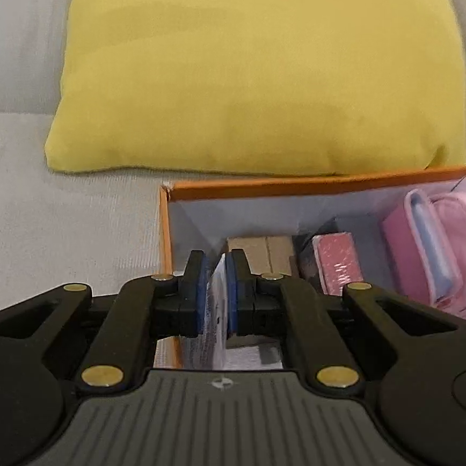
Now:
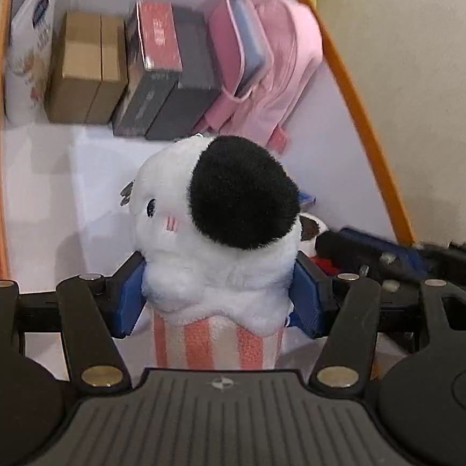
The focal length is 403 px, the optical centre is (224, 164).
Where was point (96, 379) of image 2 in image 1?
on the gripper
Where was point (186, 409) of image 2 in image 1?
on the gripper
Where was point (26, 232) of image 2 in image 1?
hidden
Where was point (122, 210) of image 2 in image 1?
hidden
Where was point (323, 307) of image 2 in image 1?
on the gripper
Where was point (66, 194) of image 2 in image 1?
hidden
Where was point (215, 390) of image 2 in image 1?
on the gripper
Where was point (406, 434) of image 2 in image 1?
on the gripper
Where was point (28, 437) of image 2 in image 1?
on the gripper
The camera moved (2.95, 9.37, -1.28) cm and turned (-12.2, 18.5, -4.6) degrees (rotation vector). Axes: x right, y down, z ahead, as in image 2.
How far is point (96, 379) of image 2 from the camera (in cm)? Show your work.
In image 1: it moves with the camera, so can't triangulate
Depth ≈ 5.9 cm
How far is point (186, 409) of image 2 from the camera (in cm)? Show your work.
In image 1: it moves with the camera, so can't triangulate
Depth ≈ 5.2 cm
